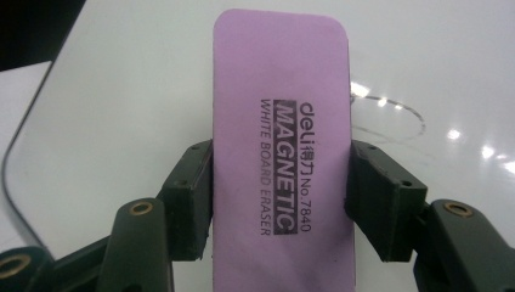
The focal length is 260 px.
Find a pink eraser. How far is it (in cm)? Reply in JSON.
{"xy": [283, 232], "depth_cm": 9.0}
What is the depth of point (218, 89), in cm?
9.2
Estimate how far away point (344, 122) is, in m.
0.095
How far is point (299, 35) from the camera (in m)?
0.096
